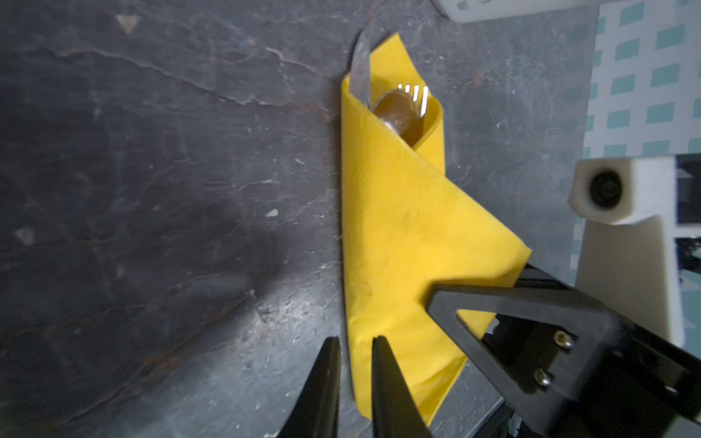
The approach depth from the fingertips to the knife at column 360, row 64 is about 8.9 cm.
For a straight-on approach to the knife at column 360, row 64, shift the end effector 0.5 cm to the right and 9.5 cm up.
